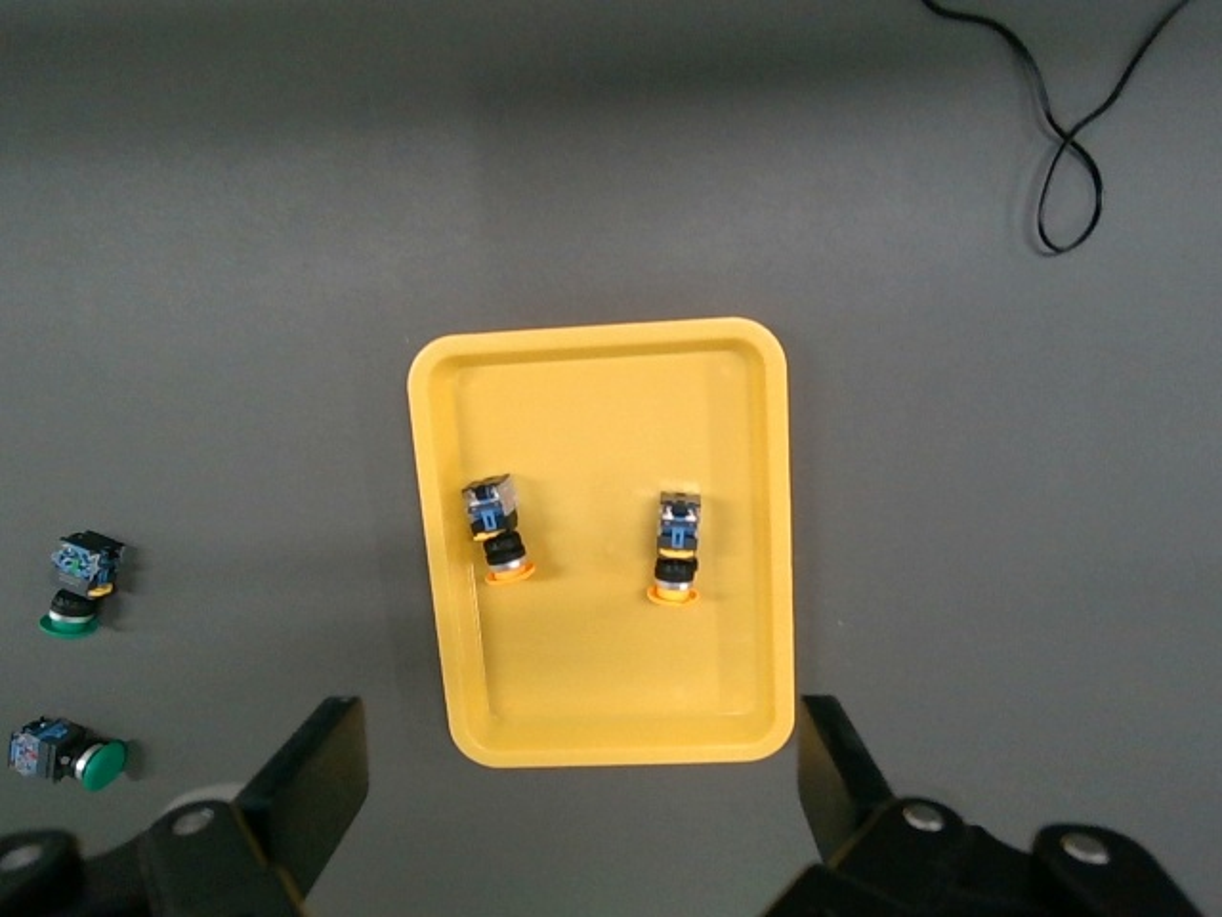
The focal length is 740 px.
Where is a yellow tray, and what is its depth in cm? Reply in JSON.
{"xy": [566, 669], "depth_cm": 59.0}
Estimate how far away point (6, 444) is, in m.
0.588
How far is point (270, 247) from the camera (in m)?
0.543
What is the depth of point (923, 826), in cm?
10.1
